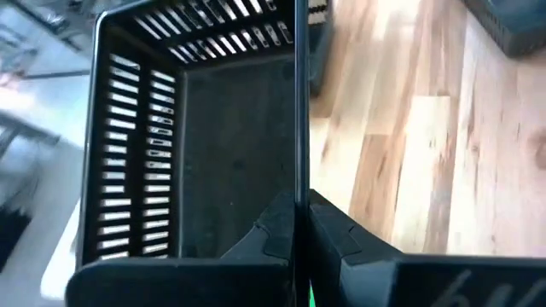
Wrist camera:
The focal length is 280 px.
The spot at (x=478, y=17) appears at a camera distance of 31 cm.
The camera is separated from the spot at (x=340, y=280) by 6 cm.
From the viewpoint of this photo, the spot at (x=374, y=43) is 37 cm away.
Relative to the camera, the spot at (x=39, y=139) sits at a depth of 242 cm.
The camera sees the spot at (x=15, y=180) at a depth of 220 cm.
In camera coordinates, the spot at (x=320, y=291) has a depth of 8 cm.
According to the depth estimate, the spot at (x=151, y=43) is 18 cm from the camera.
